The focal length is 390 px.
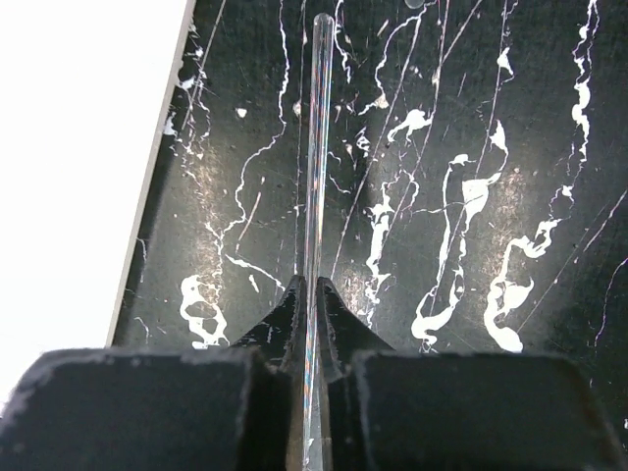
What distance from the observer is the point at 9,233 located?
20.3 cm

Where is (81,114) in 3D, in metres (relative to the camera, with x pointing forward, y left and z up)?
(0.182, 0.113, 0.060)

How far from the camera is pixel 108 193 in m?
0.19

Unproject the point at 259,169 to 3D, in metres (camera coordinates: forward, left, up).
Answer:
(0.192, 0.029, 0.035)

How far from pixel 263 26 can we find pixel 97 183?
0.11 meters

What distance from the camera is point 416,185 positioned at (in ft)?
0.63

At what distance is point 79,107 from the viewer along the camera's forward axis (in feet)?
0.60

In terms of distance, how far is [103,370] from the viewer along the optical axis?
0.109 ft

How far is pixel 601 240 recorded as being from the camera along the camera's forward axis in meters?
0.20

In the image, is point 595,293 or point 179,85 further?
point 595,293

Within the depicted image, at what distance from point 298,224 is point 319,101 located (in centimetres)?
6.1

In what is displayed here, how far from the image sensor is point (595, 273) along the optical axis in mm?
203

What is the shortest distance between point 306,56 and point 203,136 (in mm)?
62

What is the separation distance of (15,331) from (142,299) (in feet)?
0.26

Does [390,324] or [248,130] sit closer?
[248,130]

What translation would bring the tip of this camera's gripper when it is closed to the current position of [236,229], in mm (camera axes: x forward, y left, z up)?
(52, 41, 25)

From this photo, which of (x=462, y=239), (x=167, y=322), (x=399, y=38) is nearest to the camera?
(x=399, y=38)

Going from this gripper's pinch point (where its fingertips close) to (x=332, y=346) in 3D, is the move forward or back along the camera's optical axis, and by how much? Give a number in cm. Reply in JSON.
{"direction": "back", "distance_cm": 6.5}

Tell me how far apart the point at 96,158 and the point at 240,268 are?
3.51 inches

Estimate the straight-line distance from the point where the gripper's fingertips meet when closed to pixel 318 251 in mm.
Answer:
54

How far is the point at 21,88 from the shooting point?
180mm

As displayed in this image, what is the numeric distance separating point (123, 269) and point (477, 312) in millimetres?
190

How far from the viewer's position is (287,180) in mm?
193

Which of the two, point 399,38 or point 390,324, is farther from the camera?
point 390,324

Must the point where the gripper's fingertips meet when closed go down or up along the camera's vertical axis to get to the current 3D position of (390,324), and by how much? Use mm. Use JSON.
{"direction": "down", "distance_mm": 28}

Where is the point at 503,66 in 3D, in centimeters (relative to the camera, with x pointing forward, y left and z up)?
(17.4, -8.5, 7.9)

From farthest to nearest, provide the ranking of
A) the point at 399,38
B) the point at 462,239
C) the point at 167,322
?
the point at 167,322
the point at 462,239
the point at 399,38
